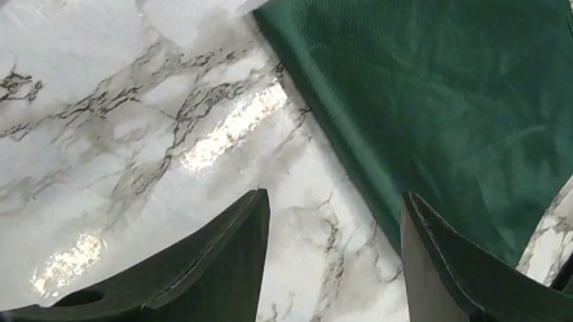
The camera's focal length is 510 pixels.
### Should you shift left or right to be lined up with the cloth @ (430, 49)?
Confirmed: right.

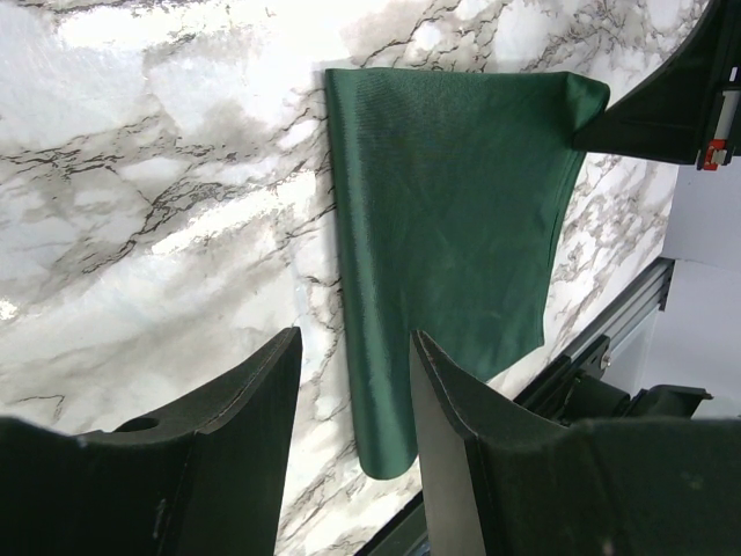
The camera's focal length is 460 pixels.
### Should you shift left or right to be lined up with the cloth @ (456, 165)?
Confirmed: right.

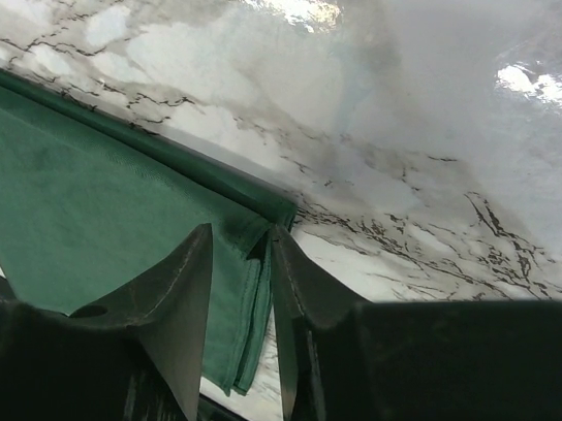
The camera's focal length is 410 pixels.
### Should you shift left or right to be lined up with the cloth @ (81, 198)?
Confirmed: left.

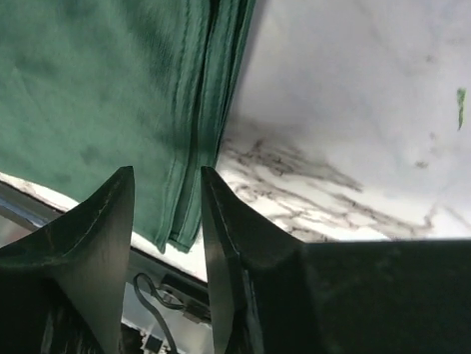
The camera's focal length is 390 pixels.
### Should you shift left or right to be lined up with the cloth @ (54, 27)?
Confirmed: left.

